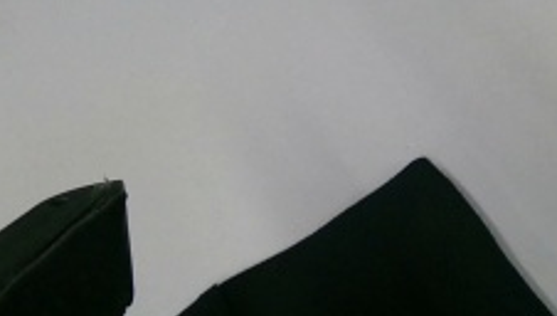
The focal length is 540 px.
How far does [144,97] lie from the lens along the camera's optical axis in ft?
0.75

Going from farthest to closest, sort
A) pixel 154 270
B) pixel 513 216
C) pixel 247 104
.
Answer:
pixel 247 104, pixel 154 270, pixel 513 216

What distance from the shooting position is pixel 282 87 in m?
0.21

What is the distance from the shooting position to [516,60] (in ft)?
0.63

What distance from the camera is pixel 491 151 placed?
0.587ft

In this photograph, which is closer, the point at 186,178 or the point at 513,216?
the point at 513,216

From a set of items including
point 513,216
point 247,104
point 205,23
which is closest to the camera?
point 513,216

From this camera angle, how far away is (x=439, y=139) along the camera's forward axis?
0.609ft

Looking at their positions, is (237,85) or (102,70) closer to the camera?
(237,85)

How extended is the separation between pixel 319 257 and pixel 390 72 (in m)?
0.08

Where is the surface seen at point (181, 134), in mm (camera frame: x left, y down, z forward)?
(37, -9, 215)

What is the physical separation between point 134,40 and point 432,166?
14.4cm

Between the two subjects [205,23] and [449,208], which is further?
[205,23]

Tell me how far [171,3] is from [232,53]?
46 millimetres

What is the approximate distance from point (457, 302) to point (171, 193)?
108 millimetres

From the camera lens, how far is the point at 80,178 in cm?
21.6

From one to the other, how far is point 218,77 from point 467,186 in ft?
0.36

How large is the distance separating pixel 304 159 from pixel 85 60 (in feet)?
0.38

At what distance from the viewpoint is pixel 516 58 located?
0.635 feet

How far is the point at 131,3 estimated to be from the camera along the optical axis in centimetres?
25.8

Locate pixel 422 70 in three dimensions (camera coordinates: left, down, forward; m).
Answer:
(-0.056, -0.034, 0.201)

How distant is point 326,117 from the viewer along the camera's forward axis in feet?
0.66

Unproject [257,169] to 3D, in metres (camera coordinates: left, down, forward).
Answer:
(0.007, 0.004, 0.199)
